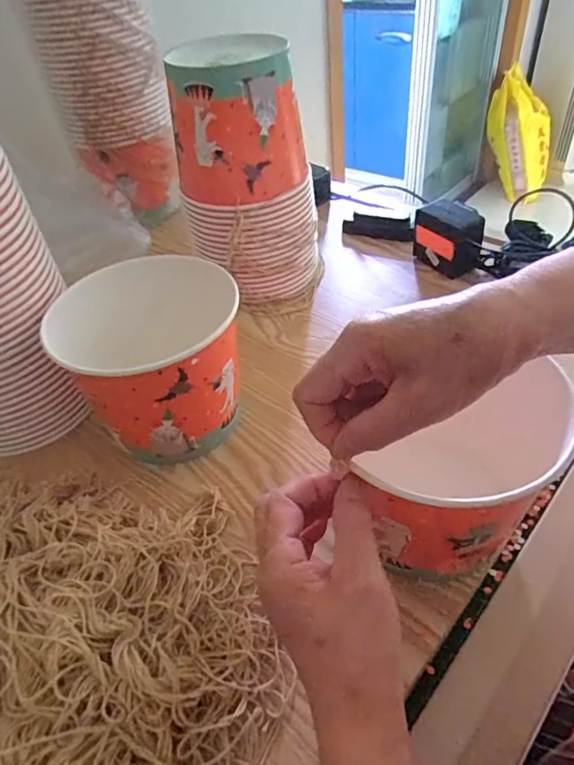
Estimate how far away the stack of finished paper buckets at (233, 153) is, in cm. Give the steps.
Opposite edges: (221, 35), (265, 304)
Physical size ≈ 32.3 cm
Apparent size = √((265 − 221)² + (304 − 35)²) = 273 px
Focal length ≈ 510 px
Distance = focal length × physical size / apparent size = 510 × 32.3 / 273 = 60.3 cm
